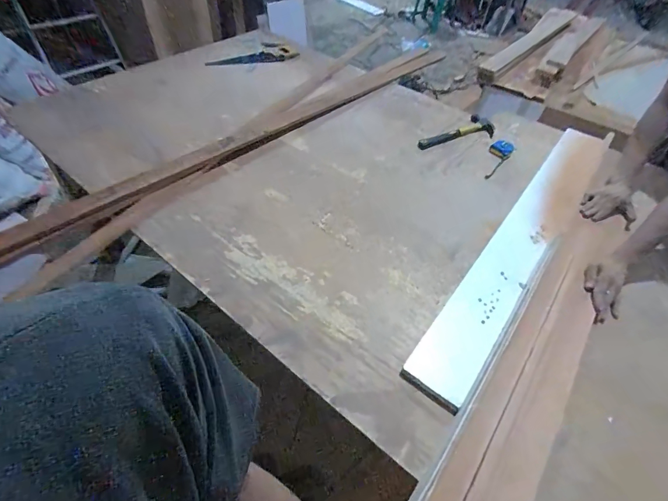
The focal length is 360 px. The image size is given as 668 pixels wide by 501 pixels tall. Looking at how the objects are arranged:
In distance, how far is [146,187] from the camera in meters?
0.969

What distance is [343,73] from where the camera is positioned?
1568 millimetres

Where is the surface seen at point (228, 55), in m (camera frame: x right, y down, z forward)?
(-0.461, -0.856, 1.567)

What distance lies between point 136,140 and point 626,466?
167.1 centimetres

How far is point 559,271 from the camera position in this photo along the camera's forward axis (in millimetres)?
888

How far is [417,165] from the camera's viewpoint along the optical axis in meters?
1.198

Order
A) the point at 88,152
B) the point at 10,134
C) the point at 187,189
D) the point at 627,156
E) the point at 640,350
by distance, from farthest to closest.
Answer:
the point at 10,134
the point at 88,152
the point at 627,156
the point at 187,189
the point at 640,350

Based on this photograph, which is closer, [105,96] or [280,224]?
[280,224]

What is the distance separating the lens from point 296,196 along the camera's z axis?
105.6cm

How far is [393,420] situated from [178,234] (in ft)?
2.224

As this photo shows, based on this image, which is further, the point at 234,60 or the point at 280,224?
the point at 234,60

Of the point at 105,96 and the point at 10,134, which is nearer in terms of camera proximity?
the point at 105,96

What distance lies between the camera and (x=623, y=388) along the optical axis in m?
0.717

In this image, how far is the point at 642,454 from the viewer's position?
0.652 m

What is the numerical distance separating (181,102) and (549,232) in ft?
4.792

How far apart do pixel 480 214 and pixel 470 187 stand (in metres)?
0.122

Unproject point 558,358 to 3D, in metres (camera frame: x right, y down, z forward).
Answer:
(0.460, 0.222, 0.734)

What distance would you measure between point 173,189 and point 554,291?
1.029 meters

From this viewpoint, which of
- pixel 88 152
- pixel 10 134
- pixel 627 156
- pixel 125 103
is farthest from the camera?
pixel 10 134

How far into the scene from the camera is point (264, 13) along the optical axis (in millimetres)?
2342

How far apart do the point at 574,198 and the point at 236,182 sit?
1.001 m

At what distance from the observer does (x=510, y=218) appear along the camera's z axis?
3.358 ft

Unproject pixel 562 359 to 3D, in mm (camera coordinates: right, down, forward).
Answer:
(469, 223, 733)
